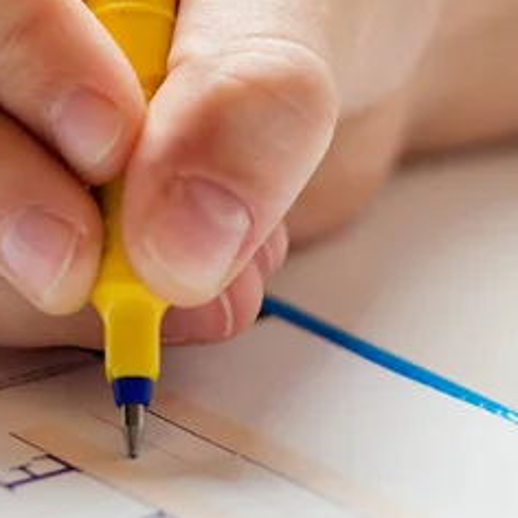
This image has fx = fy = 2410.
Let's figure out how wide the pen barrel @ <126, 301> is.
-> 0.7 cm
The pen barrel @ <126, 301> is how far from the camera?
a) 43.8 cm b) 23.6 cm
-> b
